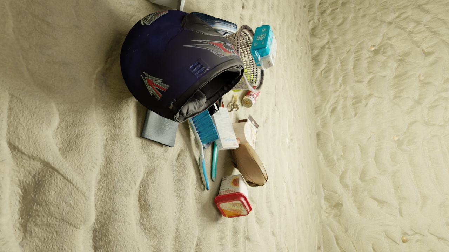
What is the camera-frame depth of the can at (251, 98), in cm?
147.6
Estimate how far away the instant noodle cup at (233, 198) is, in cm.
115.8
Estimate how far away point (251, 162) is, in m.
1.201
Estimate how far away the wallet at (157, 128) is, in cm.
87.4
